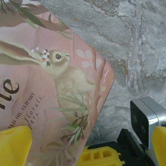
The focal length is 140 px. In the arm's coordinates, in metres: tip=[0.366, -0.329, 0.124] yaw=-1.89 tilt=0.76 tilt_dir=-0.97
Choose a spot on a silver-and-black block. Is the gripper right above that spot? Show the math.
Silver-and-black block: pixel (146, 118)
Where the gripper would land: (76, 128)
Offset right in the picture: about 0.061 m
Offset up in the picture: about 0.006 m
Picture right, in the arm's axes = (cos(yaw), sin(yaw)) = (cos(-1.89), sin(-1.89)) = (-0.314, -0.949)
Picture up, in the arm's axes = (-sin(yaw), cos(yaw)) = (0.949, -0.314)
Move = offset right * picture right + offset up * picture up = 0.061 * (-0.314, -0.949) + 0.006 * (0.949, -0.314) = (-0.013, -0.060) m
Goal = tip + move = (0.366, -0.329) + (-0.013, -0.060) = (0.353, -0.389) m
Length of the move = sqrt((-0.013)^2 + (-0.060)^2) = 0.061 m
Lined up (within 0.02 m)? 0.061 >= 0.02, so no
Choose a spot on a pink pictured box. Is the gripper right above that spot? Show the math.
Pink pictured box: pixel (46, 86)
Where the gripper would land: (76, 128)
Offset right in the picture: about -0.027 m
Offset up in the picture: about 0.033 m
Picture right, in the arm's axes = (cos(yaw), sin(yaw)) = (cos(-1.89), sin(-1.89)) = (-0.314, -0.949)
Picture up, in the arm's axes = (-sin(yaw), cos(yaw)) = (0.949, -0.314)
Move = offset right * picture right + offset up * picture up = -0.027 * (-0.314, -0.949) + 0.033 * (0.949, -0.314) = (0.040, 0.015) m
Goal = tip + move = (0.366, -0.329) + (0.040, 0.015) = (0.406, -0.314) m
Length of the move = sqrt(0.040^2 + 0.015^2) = 0.043 m
Lined up (within 0.02 m)? 0.043 >= 0.02, so no
